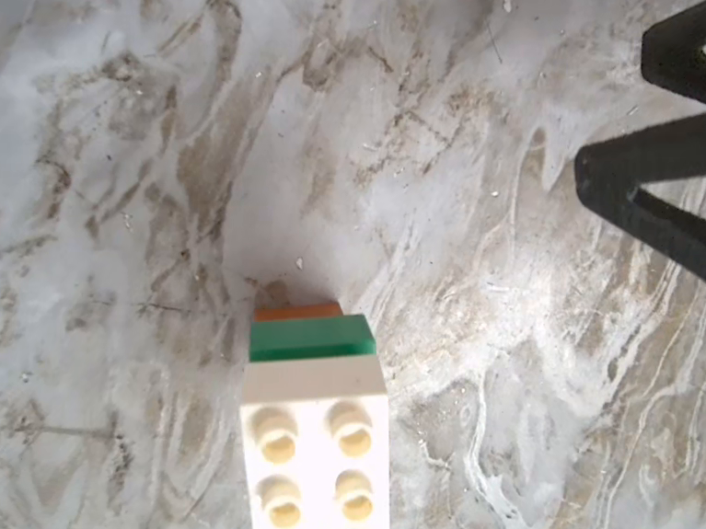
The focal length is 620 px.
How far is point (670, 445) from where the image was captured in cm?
27.2

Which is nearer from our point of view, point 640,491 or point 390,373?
point 390,373

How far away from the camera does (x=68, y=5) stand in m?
0.199

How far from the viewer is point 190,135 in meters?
0.212

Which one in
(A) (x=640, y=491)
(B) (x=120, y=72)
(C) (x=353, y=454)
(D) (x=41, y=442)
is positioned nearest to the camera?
(C) (x=353, y=454)

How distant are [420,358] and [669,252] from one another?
115 millimetres

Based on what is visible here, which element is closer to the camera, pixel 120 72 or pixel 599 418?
pixel 120 72

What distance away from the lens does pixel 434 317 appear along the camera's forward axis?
0.789 feet

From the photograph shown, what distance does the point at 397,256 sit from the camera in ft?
0.762

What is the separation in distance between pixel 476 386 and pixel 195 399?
111 mm

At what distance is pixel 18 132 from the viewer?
0.672ft

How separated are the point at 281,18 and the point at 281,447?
0.134 meters

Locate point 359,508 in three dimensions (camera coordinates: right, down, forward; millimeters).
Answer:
(2, 53, 138)

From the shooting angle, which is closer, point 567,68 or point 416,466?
point 567,68

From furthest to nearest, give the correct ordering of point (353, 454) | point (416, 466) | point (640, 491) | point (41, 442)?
point (640, 491) > point (416, 466) > point (41, 442) > point (353, 454)

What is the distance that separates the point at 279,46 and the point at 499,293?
116 mm

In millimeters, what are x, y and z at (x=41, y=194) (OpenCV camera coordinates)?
(-101, -20, 210)

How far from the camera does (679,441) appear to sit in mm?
272

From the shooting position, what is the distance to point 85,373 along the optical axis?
0.226 m

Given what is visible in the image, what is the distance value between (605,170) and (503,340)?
4.36 inches

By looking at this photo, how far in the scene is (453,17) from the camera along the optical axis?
21.5cm

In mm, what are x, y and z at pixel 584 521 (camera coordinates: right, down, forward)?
(109, 113, 276)

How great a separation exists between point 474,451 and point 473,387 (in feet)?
0.093
